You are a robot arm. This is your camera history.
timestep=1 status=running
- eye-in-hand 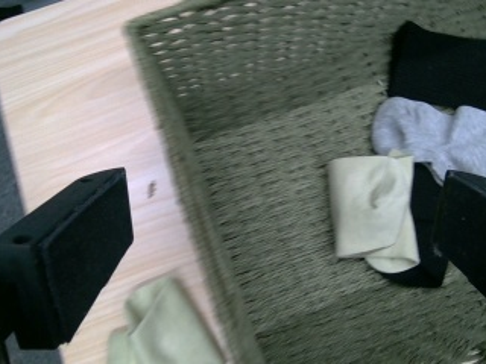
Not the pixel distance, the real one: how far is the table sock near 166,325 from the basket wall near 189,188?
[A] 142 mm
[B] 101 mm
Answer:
A
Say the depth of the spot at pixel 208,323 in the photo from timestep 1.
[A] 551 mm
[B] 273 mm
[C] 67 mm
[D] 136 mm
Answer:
B
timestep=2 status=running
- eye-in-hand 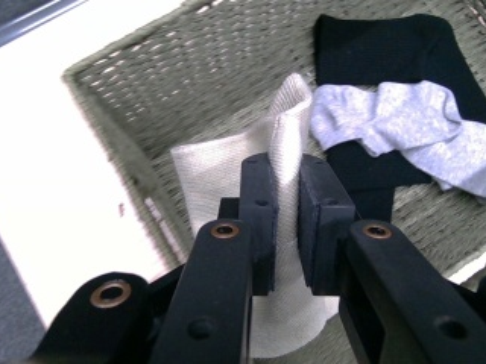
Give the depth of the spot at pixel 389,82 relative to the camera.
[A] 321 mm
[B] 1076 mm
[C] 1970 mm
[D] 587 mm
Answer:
A
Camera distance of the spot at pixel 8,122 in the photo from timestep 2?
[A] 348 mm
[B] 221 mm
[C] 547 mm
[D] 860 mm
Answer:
A
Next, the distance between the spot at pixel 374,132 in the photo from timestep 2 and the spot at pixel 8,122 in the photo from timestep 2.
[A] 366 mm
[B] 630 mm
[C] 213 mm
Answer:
A
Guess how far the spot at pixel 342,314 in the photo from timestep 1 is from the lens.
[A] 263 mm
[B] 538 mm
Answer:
A
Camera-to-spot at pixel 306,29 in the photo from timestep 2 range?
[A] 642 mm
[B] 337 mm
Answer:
B
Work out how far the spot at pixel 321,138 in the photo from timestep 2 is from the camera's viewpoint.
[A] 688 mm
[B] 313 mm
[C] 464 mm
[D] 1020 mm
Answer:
B
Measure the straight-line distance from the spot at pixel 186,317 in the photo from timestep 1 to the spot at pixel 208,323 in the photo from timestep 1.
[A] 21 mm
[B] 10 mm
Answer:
A
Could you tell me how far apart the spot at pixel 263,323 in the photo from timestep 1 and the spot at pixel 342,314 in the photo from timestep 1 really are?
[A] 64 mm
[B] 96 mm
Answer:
A
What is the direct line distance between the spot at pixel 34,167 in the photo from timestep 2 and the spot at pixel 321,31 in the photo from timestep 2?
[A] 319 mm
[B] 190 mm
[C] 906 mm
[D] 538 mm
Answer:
A
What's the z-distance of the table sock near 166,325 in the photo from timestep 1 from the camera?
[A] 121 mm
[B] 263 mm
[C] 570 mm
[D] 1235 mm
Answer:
B
